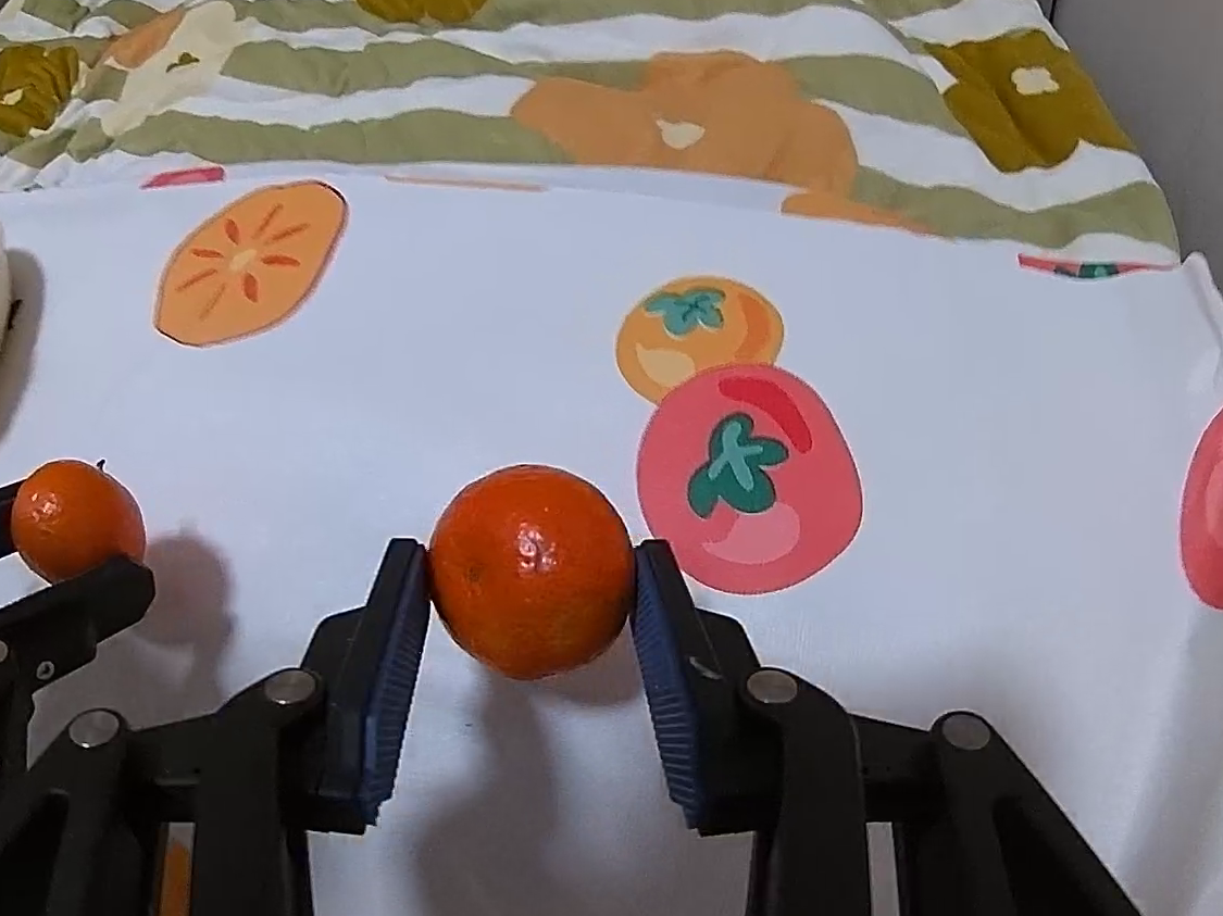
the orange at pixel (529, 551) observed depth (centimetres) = 10.5
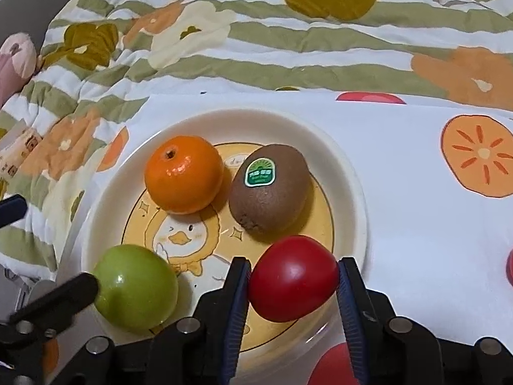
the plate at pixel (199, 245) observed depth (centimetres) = 20.6
